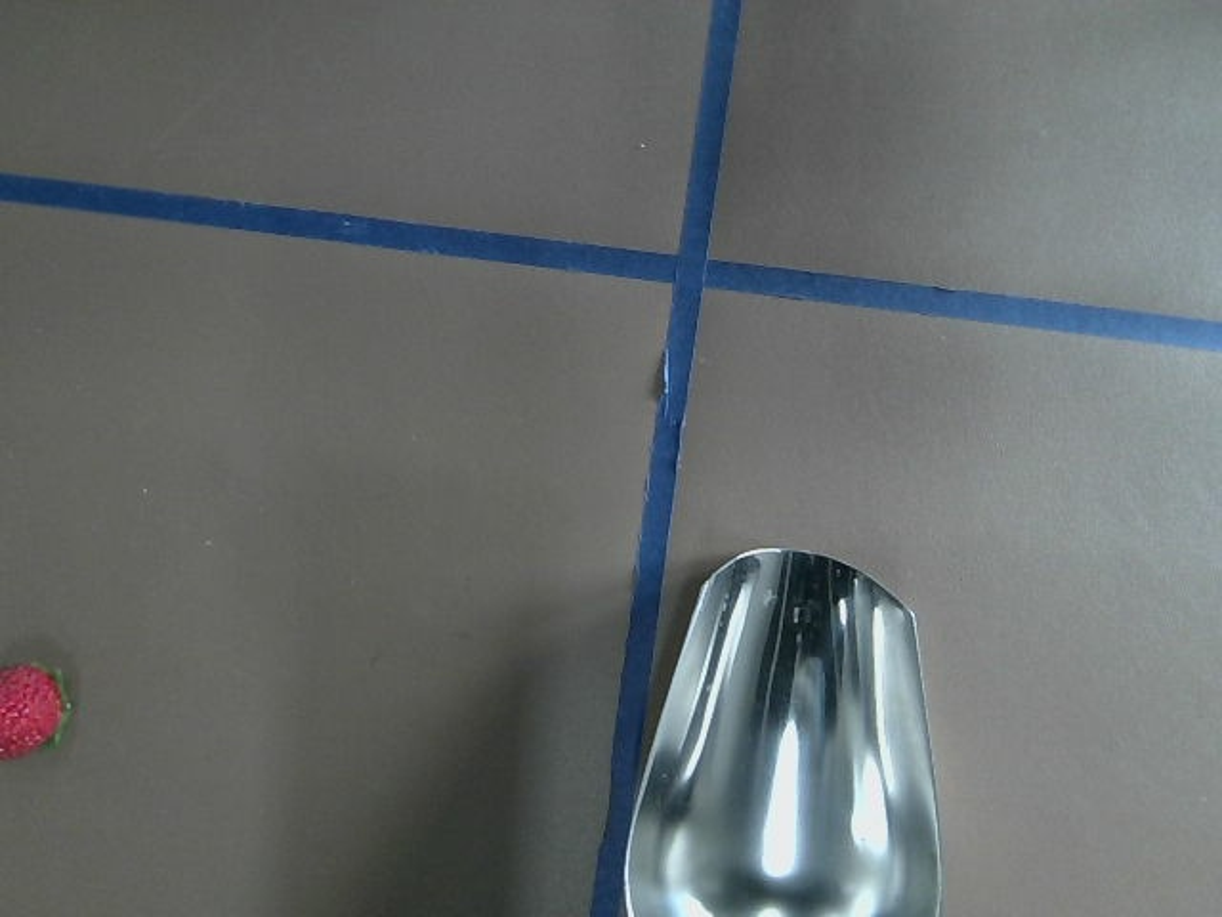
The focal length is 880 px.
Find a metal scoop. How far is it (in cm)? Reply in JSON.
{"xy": [787, 803], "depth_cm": 28.9}
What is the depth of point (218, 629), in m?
0.316
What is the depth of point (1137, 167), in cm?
30.5
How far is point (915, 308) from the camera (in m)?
0.308
